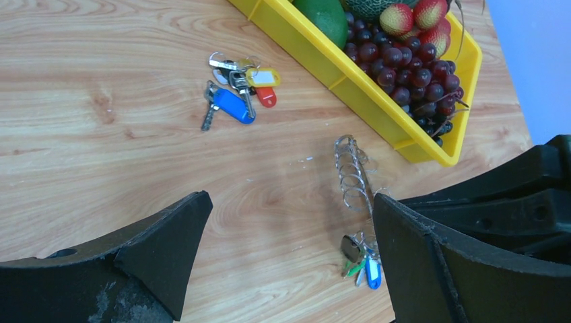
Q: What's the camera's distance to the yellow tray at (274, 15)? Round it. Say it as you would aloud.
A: thirty-one centimetres
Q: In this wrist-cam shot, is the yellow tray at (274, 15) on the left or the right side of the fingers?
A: left
